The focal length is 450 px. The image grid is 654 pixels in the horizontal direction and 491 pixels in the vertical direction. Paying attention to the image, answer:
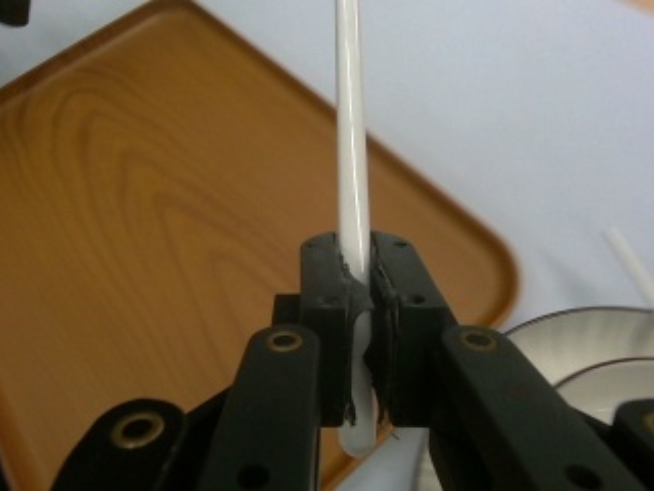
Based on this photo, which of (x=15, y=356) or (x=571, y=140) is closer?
(x=15, y=356)

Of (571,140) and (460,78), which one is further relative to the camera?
(460,78)

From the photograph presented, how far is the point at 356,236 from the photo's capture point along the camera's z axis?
3.90 inches

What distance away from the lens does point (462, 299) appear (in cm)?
23.7

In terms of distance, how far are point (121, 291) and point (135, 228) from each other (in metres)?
0.043

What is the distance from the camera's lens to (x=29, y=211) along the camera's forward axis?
0.967 ft

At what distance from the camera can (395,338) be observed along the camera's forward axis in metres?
0.078

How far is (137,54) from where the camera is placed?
1.177 feet

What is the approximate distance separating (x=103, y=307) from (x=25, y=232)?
0.289ft

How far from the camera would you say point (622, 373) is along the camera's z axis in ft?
0.502

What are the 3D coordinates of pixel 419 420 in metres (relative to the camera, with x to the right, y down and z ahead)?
(0.016, 0.031, 0.079)

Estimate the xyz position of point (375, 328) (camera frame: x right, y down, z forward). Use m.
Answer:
(0.009, 0.016, 0.089)

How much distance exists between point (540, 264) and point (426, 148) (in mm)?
101

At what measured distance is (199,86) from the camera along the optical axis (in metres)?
0.333

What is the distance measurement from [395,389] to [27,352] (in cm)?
25.2

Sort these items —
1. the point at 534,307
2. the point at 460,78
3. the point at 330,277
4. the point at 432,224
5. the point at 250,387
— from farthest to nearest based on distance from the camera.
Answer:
the point at 460,78 → the point at 432,224 → the point at 534,307 → the point at 330,277 → the point at 250,387

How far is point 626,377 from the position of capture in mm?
154

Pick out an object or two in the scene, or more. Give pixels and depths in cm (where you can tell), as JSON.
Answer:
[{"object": "chopstick", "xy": [350, 123]}, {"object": "tray", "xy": [137, 205], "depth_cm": 28.7}]
